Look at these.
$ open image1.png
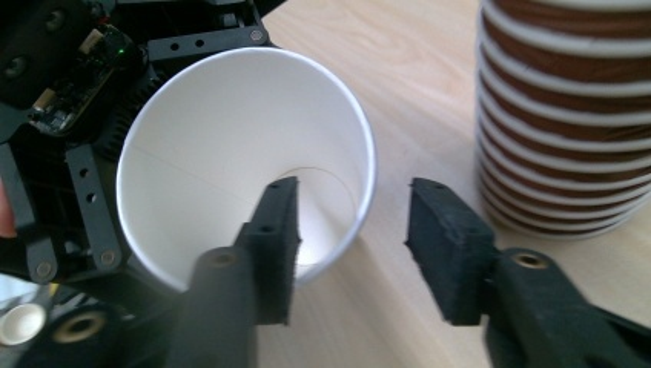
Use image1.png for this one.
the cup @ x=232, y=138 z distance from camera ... 15.0 centimeters
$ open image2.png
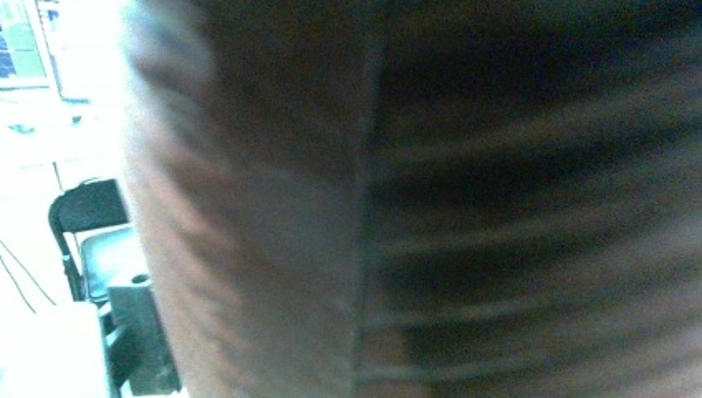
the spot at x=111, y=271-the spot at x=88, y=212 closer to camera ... the spot at x=88, y=212
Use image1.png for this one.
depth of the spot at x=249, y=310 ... 5.5 centimeters
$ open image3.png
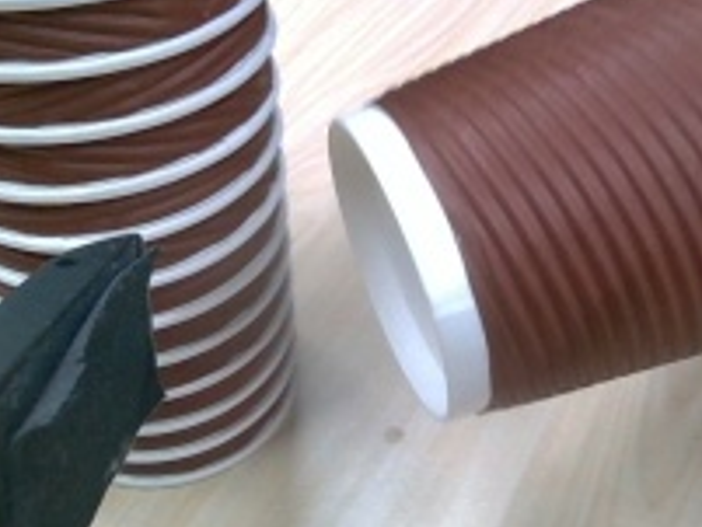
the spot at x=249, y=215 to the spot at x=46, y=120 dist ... 5.9 centimeters
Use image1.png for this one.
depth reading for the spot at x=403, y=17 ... 33.9 centimeters
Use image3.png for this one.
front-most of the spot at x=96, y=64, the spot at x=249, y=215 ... the spot at x=96, y=64
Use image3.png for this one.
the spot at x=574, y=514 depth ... 23.2 centimeters
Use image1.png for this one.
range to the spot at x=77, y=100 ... 11.9 centimeters
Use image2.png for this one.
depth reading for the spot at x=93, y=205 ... 89.7 centimeters
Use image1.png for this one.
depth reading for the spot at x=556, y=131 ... 12.5 centimeters
